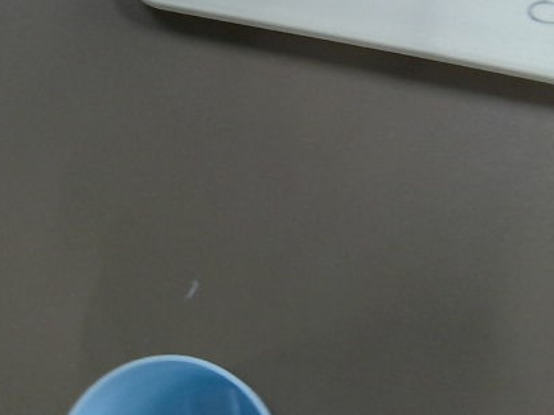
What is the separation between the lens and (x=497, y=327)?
10.91 inches

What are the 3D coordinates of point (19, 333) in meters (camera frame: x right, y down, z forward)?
(-0.125, 0.061, 0.295)

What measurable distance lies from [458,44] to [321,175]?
9.5 centimetres

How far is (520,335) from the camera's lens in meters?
0.276

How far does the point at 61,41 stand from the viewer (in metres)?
0.330

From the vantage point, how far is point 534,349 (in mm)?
274

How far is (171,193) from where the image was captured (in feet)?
0.999

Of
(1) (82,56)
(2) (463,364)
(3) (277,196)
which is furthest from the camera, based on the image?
(1) (82,56)

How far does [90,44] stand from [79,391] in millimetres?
180

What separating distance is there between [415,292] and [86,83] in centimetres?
20.0

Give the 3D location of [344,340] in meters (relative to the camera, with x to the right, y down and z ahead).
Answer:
(0.031, 0.061, 0.281)

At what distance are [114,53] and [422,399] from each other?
0.760 feet

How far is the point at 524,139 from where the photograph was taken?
0.968 ft

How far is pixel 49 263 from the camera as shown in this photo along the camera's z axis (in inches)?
11.88

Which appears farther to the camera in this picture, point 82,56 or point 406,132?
point 82,56

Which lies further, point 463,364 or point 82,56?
point 82,56

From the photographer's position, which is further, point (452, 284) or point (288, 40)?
point (288, 40)

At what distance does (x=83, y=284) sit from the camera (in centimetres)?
29.8

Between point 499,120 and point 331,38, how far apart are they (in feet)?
0.302

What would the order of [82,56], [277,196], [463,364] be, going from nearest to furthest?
[463,364]
[277,196]
[82,56]

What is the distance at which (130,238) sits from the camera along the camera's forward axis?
0.987 feet

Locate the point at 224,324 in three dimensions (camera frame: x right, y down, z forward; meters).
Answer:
(-0.025, 0.055, 0.288)

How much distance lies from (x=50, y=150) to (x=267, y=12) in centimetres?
13.5
